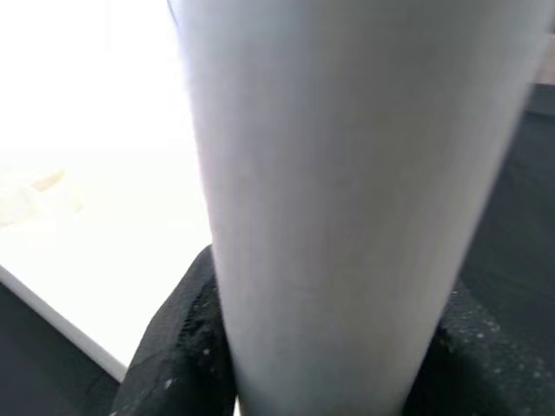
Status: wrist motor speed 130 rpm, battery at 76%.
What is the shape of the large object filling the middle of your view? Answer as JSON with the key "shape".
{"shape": "roughly cylindrical"}
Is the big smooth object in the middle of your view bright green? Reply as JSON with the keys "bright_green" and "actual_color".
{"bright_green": false, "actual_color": "grey"}
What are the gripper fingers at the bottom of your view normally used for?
They are normally used for grasping and holding objects.
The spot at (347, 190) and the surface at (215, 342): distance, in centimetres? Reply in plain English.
They're about 3.5 cm apart.
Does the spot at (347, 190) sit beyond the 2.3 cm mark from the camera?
yes
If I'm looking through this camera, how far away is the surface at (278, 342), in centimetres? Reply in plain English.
That's 5.4 cm.
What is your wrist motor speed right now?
My wrist motor speed is 130 rpm.
